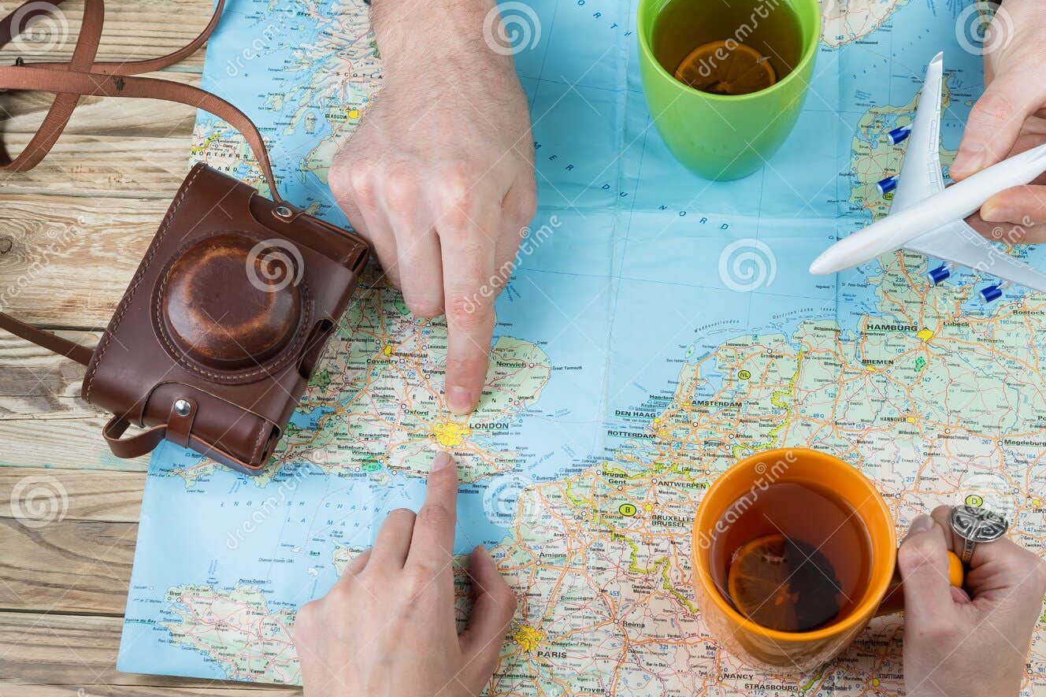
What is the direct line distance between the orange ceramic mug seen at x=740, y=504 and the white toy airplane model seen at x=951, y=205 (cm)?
Approx. 17.1 cm.
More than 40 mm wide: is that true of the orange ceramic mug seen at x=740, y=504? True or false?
True.
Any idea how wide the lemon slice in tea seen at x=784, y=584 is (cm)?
Approx. 5.0 cm.
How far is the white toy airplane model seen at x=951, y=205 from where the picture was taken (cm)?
Approx. 49.0 cm.
